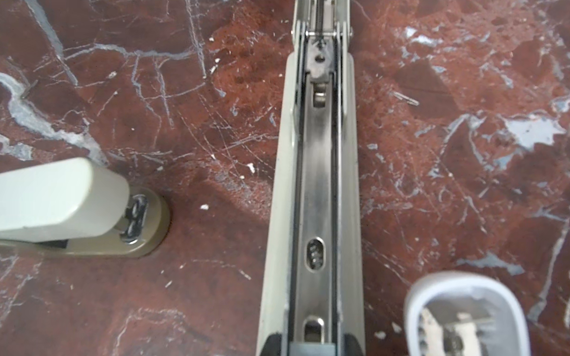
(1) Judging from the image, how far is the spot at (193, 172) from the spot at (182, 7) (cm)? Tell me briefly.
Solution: My estimate is 10.6 centimetres.
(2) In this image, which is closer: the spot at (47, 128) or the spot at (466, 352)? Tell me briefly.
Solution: Looks like the spot at (466, 352).
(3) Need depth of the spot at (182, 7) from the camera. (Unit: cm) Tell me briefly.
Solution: The depth is 19.2 centimetres.
